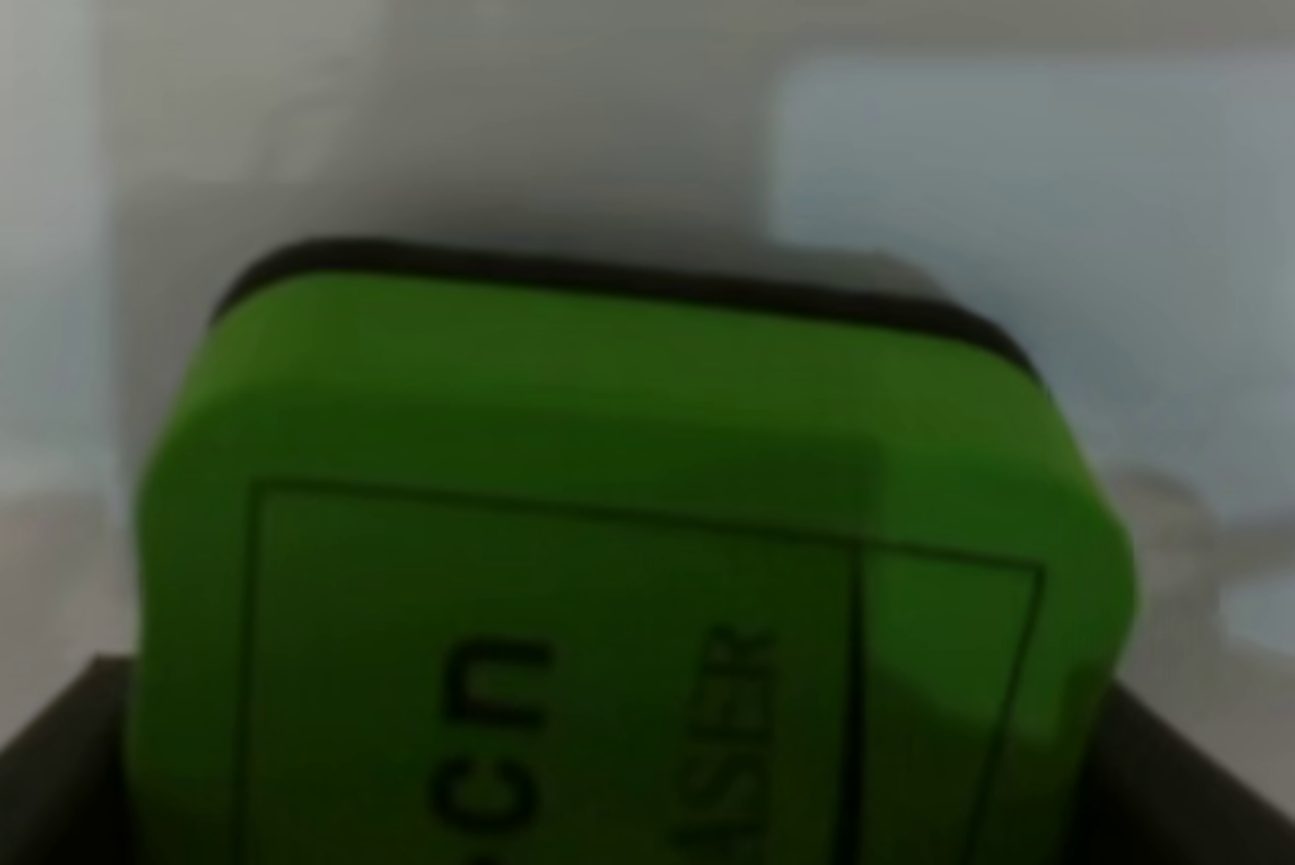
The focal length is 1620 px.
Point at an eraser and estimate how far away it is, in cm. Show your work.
Pixel: (612, 664)
Endpoints: (141, 599), (1134, 599)
Apparent span = 1134 - 141 = 993 px
Real span: about 5.8 cm
Distance from the camera = focal length * real span / apparent span = 1620 * 5.8 / 993 = 9.5 cm
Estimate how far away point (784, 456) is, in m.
0.093
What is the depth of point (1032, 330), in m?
0.129
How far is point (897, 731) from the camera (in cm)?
9.8
